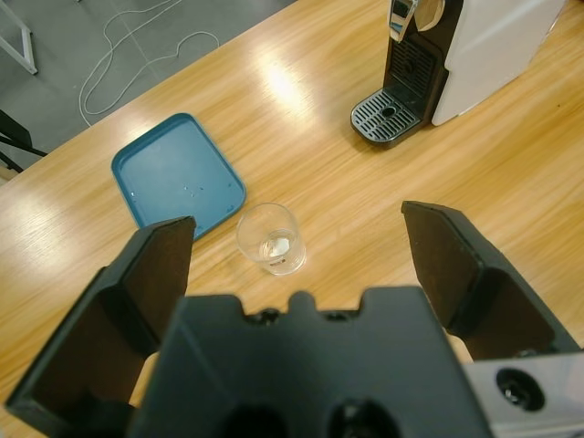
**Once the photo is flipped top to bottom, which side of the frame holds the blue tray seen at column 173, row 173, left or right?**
Left.

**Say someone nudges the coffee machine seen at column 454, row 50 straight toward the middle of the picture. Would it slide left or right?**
Left.

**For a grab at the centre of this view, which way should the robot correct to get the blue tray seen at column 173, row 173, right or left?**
Left.

